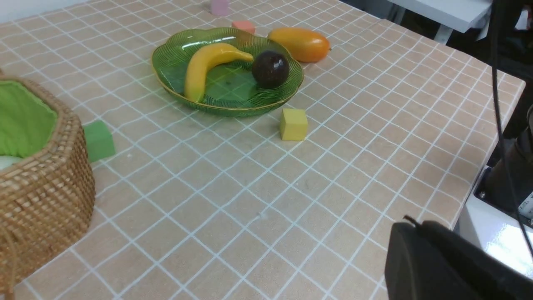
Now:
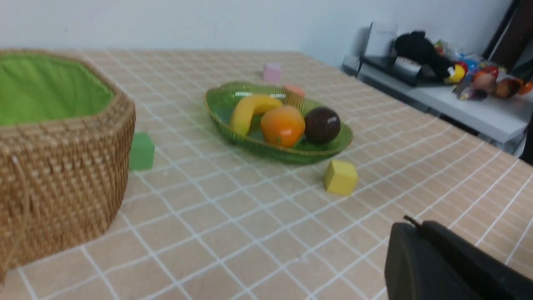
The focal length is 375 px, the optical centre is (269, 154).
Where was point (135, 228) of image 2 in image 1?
[112, 220]
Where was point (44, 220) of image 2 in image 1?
[30, 242]
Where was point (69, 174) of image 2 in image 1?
[38, 204]
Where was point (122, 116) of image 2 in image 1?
[70, 136]
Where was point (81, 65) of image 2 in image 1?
[19, 85]
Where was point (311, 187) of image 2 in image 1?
[268, 139]
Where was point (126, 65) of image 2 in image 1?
[67, 30]
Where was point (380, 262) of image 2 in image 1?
[329, 203]
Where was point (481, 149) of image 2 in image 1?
[436, 52]
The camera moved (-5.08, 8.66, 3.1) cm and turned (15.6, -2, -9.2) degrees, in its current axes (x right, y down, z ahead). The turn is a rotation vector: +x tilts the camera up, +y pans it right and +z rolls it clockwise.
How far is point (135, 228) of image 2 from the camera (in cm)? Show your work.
In image 1: (112, 220)
Lens distortion: small
Without the rotation = (112, 220) rotated by (-15.6, 2, 9.2) degrees = (98, 303)
Disparity in y = 303 - 228 = 75 px
Pixels from centre = 303 - 154 = 149 px
Depth = (focal length * move down - pixels from centre * move ahead) / disparity = (375 * 8.66 - 149 * 3.1) / 75 = (3247.5 - 461.9) / 75 = 2785.6 / 75 = 37.1 cm
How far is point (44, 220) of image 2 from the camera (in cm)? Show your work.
In image 1: (30, 242)
Lens distortion: small
Without the rotation = (30, 242) rotated by (-15.6, 2, 9.2) degrees = (7, 313)
Disparity in y = 313 - 220 = 93 px
Pixels from centre = 313 - 154 = 159 px
Depth = (focal length * move down - pixels from centre * move ahead) / disparity = (375 * 8.66 - 159 * 3.1) / 93 = (3247.5 - 492.9) / 93 = 2754.6 / 93 = 29.6 cm
